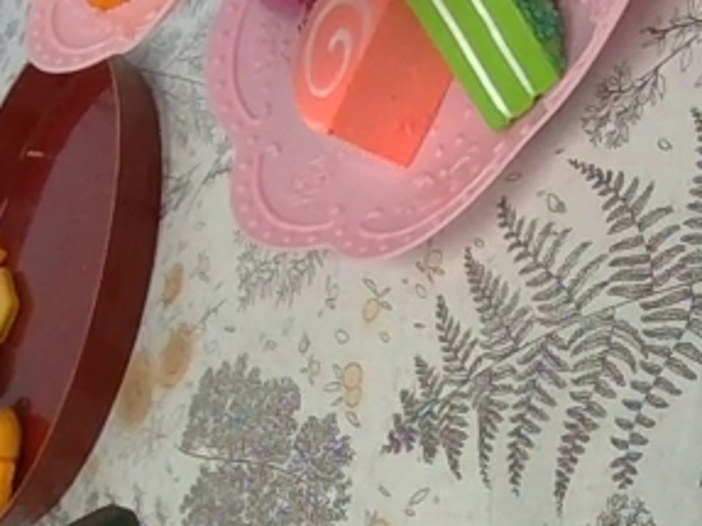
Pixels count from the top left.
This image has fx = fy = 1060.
| larger camera distance pixel <211, 240> or pixel <470, 495> | pixel <211, 240> |
| larger camera distance pixel <534, 265> or pixel <211, 79> | pixel <211, 79> |
| larger camera distance pixel <89, 192> or pixel <143, 155> | pixel <89, 192> |
